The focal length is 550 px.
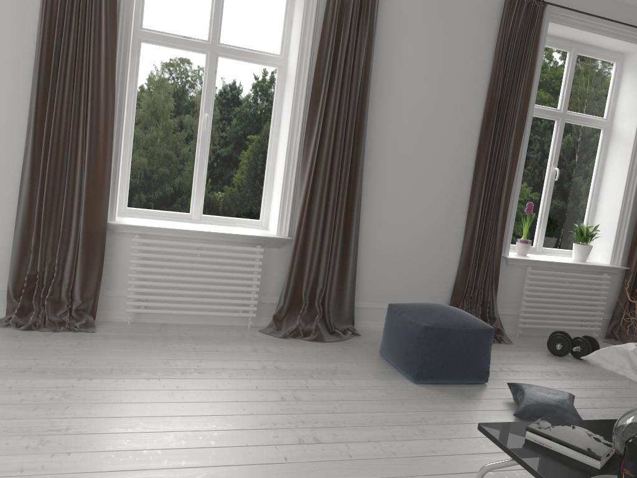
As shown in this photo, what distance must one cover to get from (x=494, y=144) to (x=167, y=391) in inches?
122

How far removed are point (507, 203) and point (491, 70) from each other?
41.7 inches

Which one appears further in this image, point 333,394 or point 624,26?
point 624,26

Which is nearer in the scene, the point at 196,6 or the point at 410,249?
the point at 196,6

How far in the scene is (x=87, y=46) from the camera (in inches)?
131

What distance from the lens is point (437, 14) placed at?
13.5 ft

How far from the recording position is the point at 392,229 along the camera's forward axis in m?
4.30

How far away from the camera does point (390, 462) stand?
7.72ft

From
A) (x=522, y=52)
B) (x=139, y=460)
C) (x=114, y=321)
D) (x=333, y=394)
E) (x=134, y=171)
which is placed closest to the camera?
(x=139, y=460)

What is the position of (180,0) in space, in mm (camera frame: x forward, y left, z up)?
(3904, 980, 1684)

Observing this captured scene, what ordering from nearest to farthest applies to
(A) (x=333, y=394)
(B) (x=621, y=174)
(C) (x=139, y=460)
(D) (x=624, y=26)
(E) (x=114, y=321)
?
(C) (x=139, y=460), (A) (x=333, y=394), (E) (x=114, y=321), (D) (x=624, y=26), (B) (x=621, y=174)

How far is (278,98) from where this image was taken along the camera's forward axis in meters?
4.19

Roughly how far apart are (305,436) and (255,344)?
1234 millimetres

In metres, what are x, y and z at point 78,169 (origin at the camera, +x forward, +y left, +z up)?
(3.42, 1.49, 0.43)

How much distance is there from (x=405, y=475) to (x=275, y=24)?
3249mm

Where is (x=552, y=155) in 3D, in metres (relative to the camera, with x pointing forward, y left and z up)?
(5.05, -2.14, 0.76)

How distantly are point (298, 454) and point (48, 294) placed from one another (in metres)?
2.05

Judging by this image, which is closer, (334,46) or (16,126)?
(16,126)

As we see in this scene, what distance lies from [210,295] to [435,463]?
6.83 ft

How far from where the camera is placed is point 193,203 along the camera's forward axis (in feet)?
13.6

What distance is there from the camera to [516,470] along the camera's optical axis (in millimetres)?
2418

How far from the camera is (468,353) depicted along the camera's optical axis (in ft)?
10.8

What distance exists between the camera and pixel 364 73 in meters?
3.91
